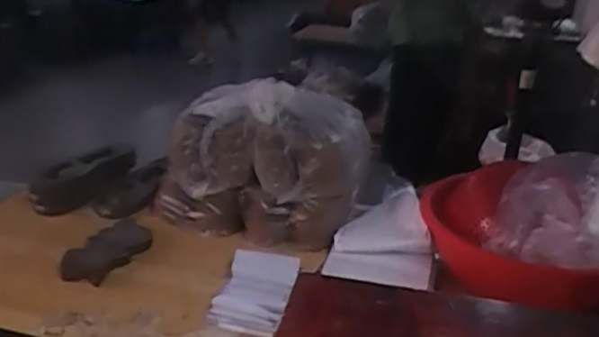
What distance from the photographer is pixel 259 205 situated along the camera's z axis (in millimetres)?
1243

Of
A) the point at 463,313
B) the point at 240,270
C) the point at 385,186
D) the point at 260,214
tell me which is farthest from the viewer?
the point at 385,186

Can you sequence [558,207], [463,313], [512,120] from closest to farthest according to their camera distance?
[463,313] < [558,207] < [512,120]

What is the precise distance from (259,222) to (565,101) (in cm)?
106.5

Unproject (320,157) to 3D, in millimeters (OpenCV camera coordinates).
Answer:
(42, -22, 1232)

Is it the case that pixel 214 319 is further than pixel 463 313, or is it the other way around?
pixel 214 319

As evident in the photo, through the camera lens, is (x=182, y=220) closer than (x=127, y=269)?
No

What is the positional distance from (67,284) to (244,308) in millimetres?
314

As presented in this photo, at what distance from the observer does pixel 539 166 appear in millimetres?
1092

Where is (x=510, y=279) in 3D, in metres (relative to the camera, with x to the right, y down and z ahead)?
(0.398, 0.209, 1.177)

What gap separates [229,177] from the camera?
1265 millimetres

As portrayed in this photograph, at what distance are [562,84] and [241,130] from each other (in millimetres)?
1023

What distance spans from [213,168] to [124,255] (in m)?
0.240

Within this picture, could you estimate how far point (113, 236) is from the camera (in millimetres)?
1223

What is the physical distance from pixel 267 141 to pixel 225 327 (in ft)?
1.209

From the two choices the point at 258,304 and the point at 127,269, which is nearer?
the point at 258,304

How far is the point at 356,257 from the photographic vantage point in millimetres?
1205

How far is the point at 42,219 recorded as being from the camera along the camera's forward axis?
1.315m

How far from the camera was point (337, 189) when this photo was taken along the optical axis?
126.1 centimetres

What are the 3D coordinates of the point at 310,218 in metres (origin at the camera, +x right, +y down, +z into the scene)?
(0.022, 0.099, 1.239)

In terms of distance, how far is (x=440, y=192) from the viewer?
48.26 inches

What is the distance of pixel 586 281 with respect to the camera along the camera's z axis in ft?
3.223

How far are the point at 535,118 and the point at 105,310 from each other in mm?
1327
